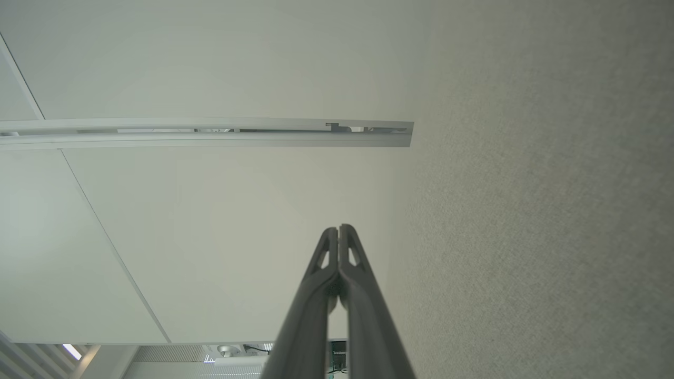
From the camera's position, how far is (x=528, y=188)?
166 millimetres

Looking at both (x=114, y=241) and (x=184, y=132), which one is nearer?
(x=184, y=132)

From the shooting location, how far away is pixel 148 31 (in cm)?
55.2

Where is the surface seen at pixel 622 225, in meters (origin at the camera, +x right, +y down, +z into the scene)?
(0.126, 0.017, 0.110)

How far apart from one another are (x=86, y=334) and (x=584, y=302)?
5.429 ft

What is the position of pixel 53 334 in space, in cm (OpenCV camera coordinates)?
(-126.1, 65.3, 106.9)

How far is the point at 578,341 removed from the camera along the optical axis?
0.13m

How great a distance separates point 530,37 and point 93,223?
111.4 centimetres

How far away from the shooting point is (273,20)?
0.56m

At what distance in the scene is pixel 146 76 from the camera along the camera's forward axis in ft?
1.97

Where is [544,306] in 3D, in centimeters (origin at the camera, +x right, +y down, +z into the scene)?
(12.4, 7.1, 15.1)

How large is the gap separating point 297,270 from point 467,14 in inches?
34.13

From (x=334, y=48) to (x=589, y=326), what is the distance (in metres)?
0.62

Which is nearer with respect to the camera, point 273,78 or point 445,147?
point 445,147

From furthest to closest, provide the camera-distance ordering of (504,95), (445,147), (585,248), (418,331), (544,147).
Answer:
(418,331), (445,147), (504,95), (544,147), (585,248)

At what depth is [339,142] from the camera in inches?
27.70

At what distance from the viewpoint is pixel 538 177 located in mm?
158

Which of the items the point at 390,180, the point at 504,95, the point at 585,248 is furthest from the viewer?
the point at 390,180

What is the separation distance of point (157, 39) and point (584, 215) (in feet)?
2.50

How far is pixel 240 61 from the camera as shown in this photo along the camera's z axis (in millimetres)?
596

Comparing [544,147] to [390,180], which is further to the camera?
[390,180]

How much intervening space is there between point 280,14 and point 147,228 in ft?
2.46

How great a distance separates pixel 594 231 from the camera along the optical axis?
4.85 inches
